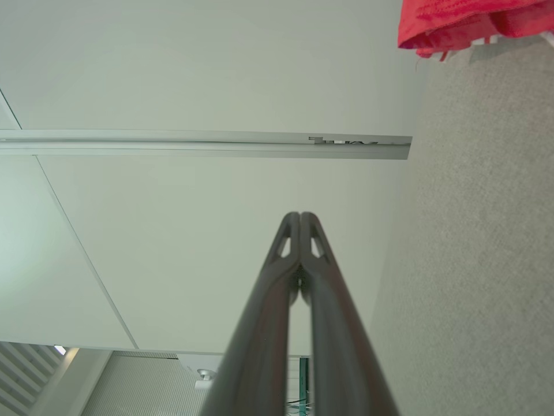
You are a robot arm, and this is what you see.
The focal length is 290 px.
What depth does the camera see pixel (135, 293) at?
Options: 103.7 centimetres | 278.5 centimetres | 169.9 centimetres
103.7 centimetres
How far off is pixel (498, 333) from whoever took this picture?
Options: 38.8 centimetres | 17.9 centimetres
17.9 centimetres
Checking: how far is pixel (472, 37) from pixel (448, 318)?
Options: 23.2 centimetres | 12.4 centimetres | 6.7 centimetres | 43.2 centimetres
23.2 centimetres
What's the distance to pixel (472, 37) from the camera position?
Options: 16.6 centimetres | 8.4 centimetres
16.6 centimetres
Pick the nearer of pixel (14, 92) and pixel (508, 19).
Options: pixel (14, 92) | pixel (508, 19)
pixel (508, 19)
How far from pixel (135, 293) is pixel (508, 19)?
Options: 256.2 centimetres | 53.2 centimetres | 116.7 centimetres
116.7 centimetres
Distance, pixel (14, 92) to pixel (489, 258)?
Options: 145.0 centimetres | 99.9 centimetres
99.9 centimetres
